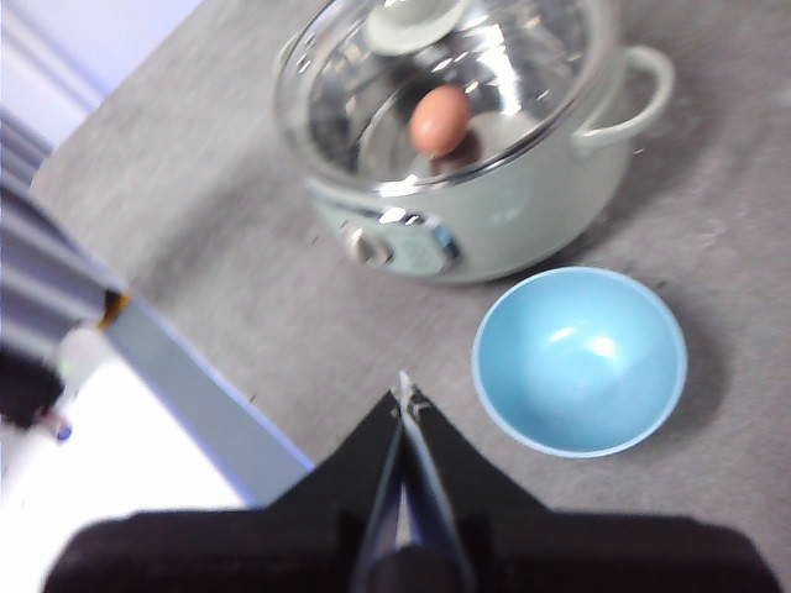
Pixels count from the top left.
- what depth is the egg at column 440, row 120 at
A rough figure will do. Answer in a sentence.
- The egg at column 440, row 120 sits about 417 millimetres away.
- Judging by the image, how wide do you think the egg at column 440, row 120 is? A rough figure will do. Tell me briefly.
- Maybe 53 millimetres.
